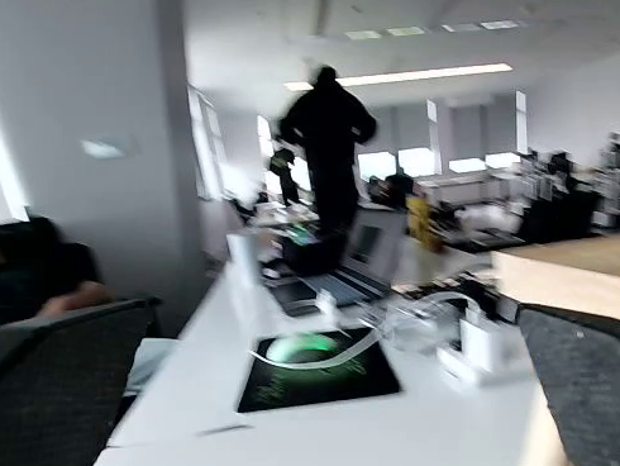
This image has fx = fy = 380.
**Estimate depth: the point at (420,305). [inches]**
31.1 inches.

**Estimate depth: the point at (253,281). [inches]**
48.8 inches.

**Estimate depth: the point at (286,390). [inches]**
21.4 inches.

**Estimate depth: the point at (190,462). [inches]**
15.9 inches.

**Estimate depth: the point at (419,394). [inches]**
19.4 inches.

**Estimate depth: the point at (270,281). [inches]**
47.8 inches.

